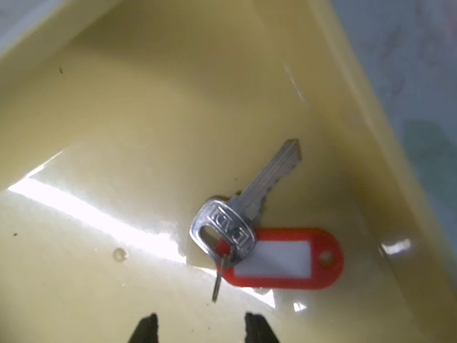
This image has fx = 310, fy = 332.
Tool tip moves 0.62 inches along its heading. Still short of the red tag afterwards? Reply YES or NO.
YES.
Need the left-right offset of the red tag wrt the fingertips. I need it in inches.
1.6 inches right.
